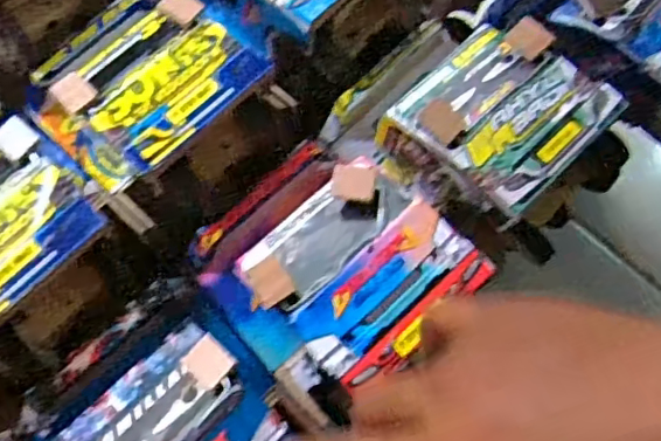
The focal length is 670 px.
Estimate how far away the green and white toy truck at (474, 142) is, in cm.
43.8
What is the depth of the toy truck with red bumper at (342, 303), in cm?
40.3
